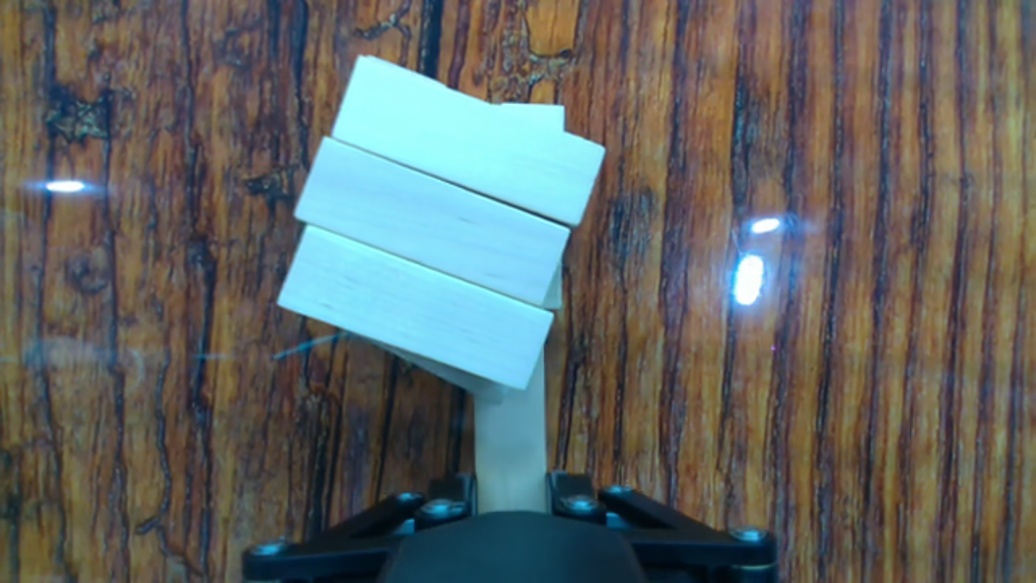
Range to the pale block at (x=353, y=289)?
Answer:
209 millimeters
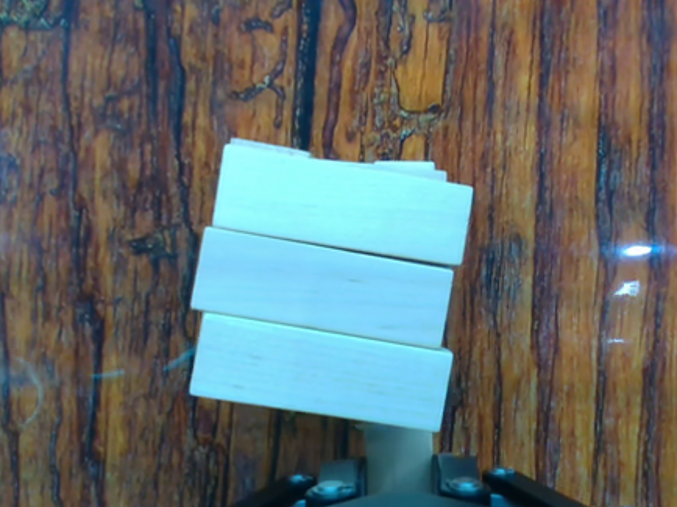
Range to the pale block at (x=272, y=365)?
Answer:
210 millimeters
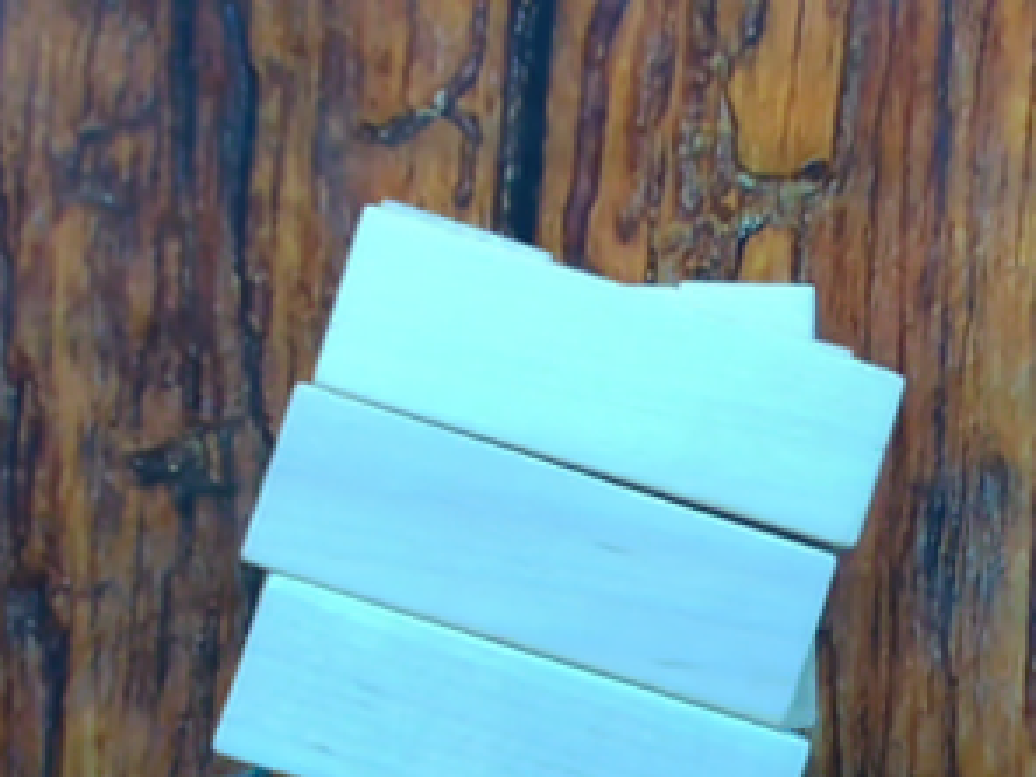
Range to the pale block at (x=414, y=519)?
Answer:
209 millimeters
